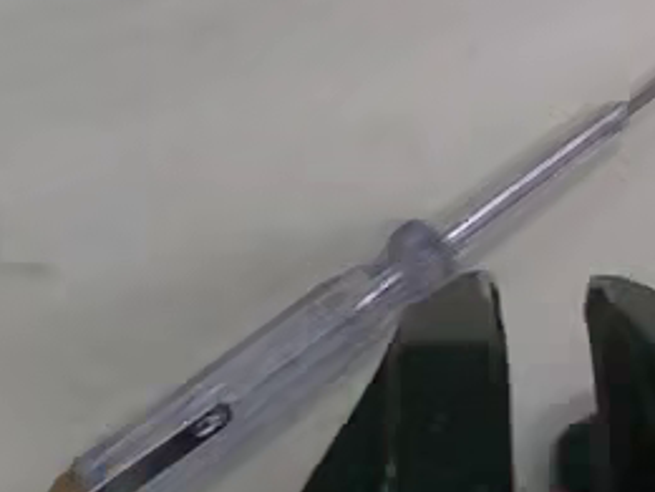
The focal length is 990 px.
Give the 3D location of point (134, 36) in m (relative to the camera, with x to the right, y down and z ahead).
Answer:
(-0.031, -0.034, 0.163)

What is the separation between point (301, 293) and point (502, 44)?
0.06 m

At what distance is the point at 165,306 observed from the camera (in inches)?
6.28

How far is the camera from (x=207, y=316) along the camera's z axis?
0.524 feet

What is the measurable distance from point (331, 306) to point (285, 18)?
4.8 cm

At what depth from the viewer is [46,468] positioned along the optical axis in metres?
0.16

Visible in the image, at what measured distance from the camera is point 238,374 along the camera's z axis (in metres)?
0.15

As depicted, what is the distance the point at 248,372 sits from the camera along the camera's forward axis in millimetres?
153

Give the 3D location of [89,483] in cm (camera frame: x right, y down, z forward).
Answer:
(-3.4, 3.4, 15.0)

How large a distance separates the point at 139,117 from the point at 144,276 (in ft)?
0.08

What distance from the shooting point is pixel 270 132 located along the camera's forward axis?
0.534ft

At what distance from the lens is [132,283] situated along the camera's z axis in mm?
160

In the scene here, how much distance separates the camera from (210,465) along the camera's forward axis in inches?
6.13

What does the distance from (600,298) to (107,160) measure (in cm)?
9.4

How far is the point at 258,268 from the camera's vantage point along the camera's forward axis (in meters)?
0.16

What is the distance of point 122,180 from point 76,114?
0.041 ft

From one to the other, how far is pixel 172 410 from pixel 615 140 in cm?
8.5

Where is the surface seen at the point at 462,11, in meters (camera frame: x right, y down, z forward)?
(0.023, -0.040, 0.166)
